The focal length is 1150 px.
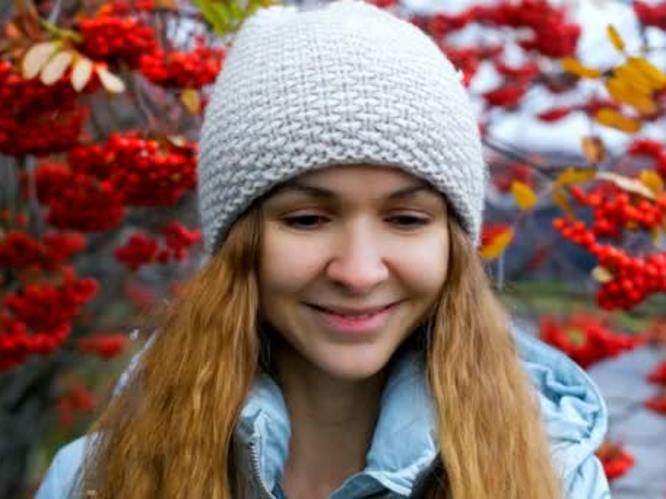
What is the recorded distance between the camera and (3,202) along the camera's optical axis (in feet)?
9.55

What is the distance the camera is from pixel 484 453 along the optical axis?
1.72m

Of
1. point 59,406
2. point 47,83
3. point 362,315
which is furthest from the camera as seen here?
point 59,406

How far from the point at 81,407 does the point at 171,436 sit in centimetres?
376

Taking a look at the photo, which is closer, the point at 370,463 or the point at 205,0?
the point at 370,463

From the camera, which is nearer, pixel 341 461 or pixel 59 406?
pixel 341 461

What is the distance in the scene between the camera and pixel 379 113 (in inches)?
64.9

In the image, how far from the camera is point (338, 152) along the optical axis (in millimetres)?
1617

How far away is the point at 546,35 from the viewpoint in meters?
3.33

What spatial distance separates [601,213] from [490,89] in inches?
51.6

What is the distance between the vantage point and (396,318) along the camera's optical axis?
1.70 meters

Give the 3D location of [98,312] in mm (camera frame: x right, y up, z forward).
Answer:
(-825, -224, 4033)

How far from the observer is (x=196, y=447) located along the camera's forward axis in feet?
5.75

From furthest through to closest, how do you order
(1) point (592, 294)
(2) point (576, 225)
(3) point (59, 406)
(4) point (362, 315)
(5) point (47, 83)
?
(3) point (59, 406) → (1) point (592, 294) → (2) point (576, 225) → (5) point (47, 83) → (4) point (362, 315)

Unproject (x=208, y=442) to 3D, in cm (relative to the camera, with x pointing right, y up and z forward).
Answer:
(-19, -29, 175)

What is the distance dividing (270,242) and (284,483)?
40 cm

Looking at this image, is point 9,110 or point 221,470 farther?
point 9,110

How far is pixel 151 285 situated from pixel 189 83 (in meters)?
3.31

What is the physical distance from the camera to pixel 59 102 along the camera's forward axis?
2.19 m

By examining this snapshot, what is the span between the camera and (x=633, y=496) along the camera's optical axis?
5981 millimetres

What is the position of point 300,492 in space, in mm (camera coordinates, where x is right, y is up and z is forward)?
(-51, -381, 1797)

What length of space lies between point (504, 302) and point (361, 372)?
1.72 feet

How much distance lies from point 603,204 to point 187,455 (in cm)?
110
